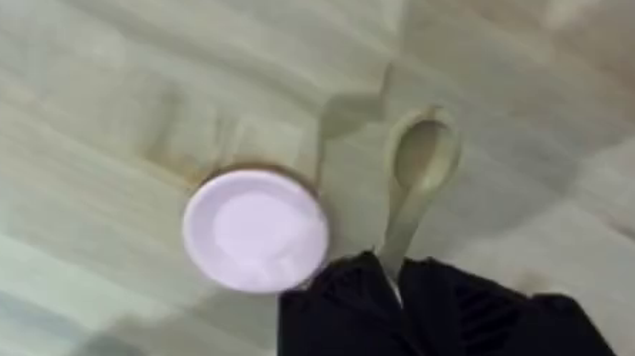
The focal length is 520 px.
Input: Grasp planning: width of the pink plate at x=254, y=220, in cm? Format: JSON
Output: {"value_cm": 7.9}
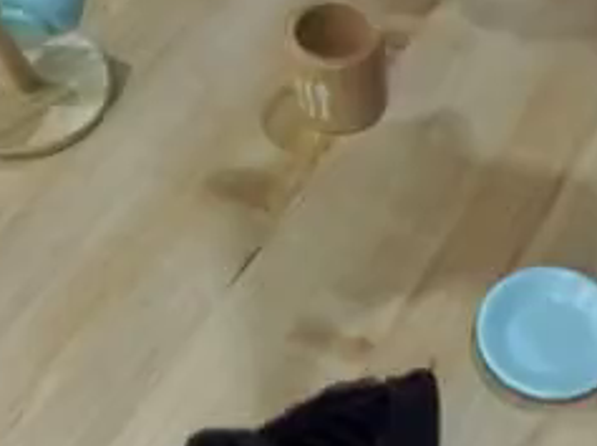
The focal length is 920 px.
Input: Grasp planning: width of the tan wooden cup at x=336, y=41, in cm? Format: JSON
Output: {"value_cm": 5.5}
